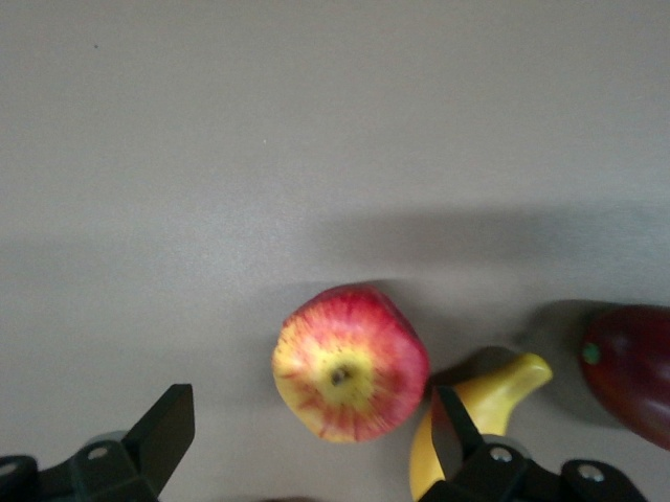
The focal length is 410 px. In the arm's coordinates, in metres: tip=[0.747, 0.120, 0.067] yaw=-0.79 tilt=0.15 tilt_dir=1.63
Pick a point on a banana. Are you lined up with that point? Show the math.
Banana: pixel (489, 396)
Spot straight below the gripper: (313, 406)
Error right in the picture: about 0.079 m
Error up in the picture: about -0.007 m (measured in the arm's xy plane; from this camera angle, the point appears above the landing spot)
Picture right, in the arm's axes = (cos(yaw), sin(yaw)) = (cos(-0.79), sin(-0.79)) = (0.704, -0.710)
Picture up, in the arm's axes = (-sin(yaw), cos(yaw)) = (0.710, 0.704)
Move = error right * picture right + error up * picture up = 0.079 * (0.704, -0.710) + (-0.007) * (0.710, 0.704) = (0.051, -0.061) m
Goal = tip + move = (0.747, 0.120) + (0.051, -0.061) = (0.798, 0.059) m
Distance to move = sqrt(0.051^2 + (-0.061)^2) = 0.080 m
Lined up (within 0.02 m)? 0.080 >= 0.02, so no
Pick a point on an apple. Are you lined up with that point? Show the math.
Apple: pixel (350, 360)
Spot straight below the gripper: (313, 406)
Error right in the picture: about 0.015 m
Error up in the picture: about 0.019 m
Picture right, in the arm's axes = (cos(yaw), sin(yaw)) = (cos(-0.79), sin(-0.79)) = (0.704, -0.710)
Picture up, in the arm's axes = (-sin(yaw), cos(yaw)) = (0.710, 0.704)
Move = error right * picture right + error up * picture up = 0.015 * (0.704, -0.710) + 0.019 * (0.710, 0.704) = (0.024, 0.003) m
Goal = tip + move = (0.747, 0.120) + (0.024, 0.003) = (0.771, 0.123) m
Distance to move = sqrt(0.024^2 + 0.003^2) = 0.024 m
Lined up (within 0.02 m)? 0.024 >= 0.02, so no
